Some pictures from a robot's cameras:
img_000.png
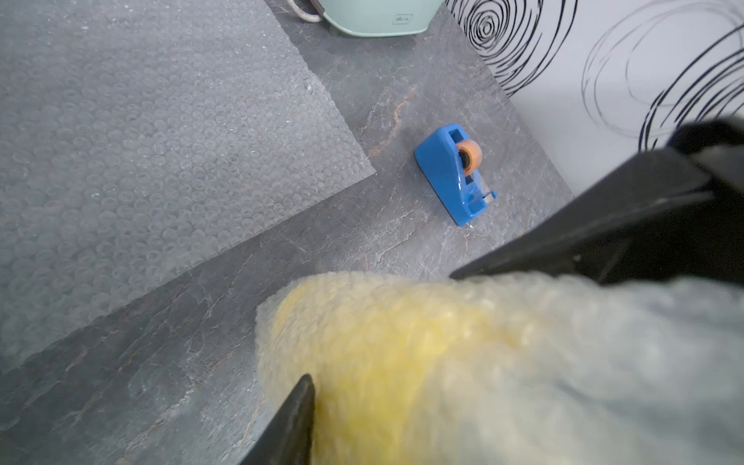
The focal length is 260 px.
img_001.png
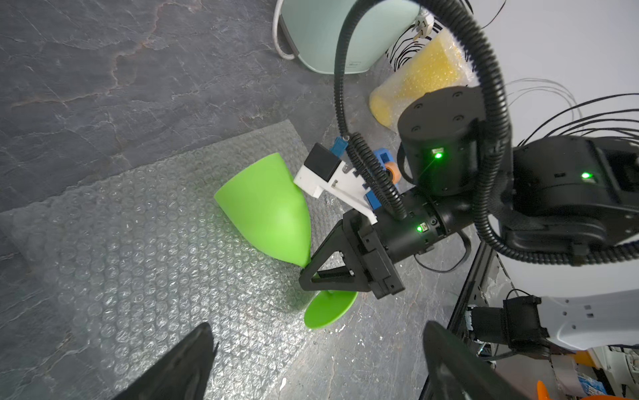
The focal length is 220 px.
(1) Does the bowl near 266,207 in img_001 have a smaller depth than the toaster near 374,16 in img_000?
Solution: yes
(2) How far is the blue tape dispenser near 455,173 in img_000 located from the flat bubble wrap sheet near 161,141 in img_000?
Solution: 29.7 centimeters
